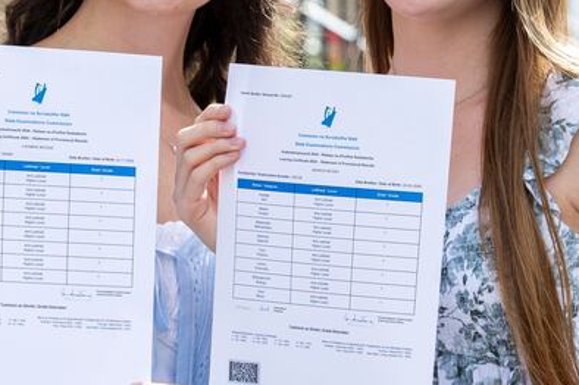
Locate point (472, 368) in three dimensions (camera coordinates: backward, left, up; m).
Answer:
(-2.38, -0.25, -0.24)

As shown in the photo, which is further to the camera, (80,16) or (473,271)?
(80,16)

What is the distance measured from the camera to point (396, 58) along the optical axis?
2588 mm

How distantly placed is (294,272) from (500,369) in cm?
31

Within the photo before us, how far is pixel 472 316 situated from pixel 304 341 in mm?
233

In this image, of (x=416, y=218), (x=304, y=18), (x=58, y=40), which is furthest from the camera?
(x=304, y=18)

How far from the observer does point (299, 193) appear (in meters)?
2.37

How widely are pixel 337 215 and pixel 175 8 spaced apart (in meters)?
0.48

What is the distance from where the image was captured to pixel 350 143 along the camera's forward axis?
2.37 meters

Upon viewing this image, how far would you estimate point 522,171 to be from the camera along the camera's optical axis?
2.33 metres

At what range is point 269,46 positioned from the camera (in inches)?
117

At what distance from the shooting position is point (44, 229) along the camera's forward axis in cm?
240

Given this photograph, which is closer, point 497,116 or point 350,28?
point 497,116

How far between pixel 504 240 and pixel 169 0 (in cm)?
67

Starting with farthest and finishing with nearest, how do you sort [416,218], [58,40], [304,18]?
[304,18] → [58,40] → [416,218]

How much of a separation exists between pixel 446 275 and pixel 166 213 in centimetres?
49

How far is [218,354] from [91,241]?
0.24 m

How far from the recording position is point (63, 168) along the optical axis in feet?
7.85

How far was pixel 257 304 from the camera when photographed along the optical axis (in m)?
2.38

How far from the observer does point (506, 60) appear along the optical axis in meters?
2.43

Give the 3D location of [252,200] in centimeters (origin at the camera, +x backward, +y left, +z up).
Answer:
(-238, 5, -1)

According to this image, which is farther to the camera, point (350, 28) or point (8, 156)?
point (350, 28)

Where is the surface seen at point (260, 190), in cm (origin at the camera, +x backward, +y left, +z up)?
(-238, 4, 0)
